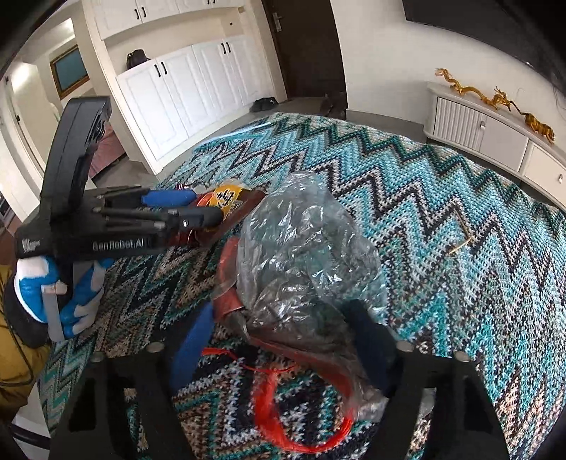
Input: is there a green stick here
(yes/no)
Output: No.
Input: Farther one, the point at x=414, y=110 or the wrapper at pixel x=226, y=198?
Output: point at x=414, y=110
